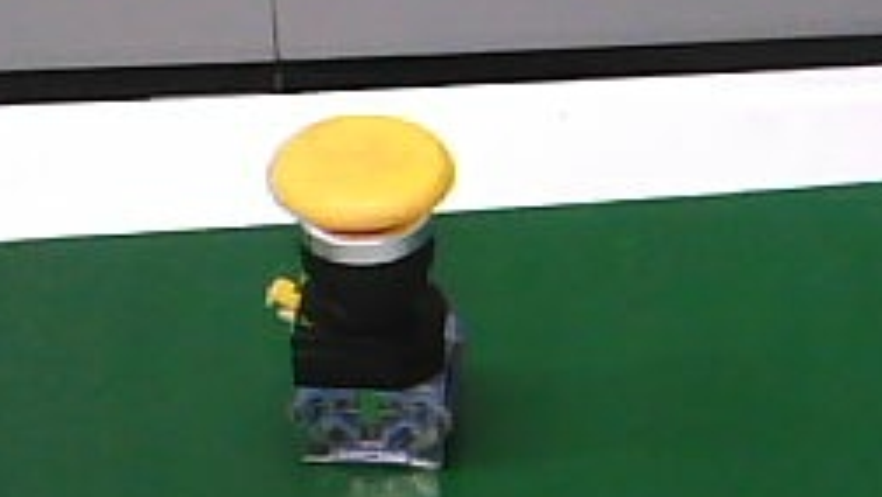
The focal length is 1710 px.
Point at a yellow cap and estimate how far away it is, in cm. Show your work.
Pixel: (351, 173)
Endpoints: (271, 175), (453, 175)
Size in the image = 453 - 271 = 182 px
Physical size ≈ 3.7 cm
Distance from the camera = focal length × physical size / size in the image = 1710 × 3.7 / 182 = 34.8 cm
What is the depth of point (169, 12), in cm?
61.9
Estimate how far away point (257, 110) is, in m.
0.630
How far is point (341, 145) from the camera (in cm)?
36.5
